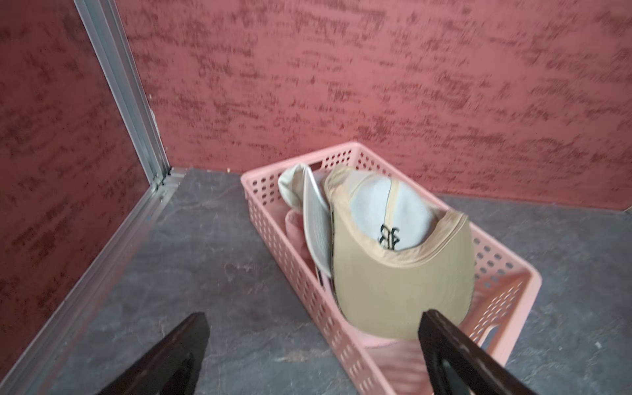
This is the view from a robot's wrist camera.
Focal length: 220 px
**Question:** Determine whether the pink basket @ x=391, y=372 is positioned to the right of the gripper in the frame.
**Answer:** yes

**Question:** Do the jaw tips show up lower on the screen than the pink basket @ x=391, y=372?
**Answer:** no

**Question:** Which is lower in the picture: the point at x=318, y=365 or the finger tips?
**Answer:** the point at x=318, y=365

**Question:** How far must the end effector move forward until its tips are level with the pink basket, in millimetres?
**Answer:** 76 mm

